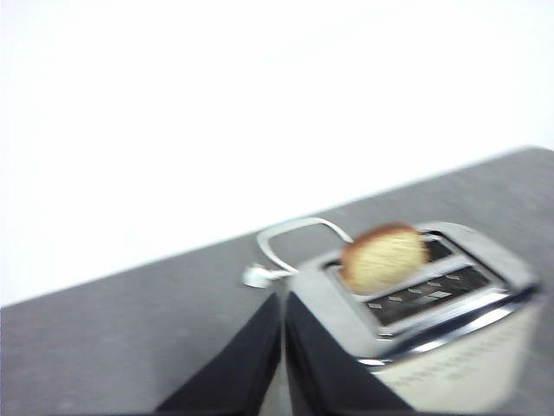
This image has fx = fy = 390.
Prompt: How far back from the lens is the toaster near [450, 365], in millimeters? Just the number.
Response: 373

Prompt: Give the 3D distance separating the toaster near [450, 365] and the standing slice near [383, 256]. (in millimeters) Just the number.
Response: 121

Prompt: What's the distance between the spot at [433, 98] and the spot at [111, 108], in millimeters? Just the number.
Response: 665

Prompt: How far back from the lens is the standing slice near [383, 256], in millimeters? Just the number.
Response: 429

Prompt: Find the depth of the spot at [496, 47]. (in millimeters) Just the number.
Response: 889

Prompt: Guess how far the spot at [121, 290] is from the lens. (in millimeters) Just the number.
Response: 714

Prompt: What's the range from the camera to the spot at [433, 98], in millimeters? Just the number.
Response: 883

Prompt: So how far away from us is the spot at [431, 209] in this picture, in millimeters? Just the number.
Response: 870

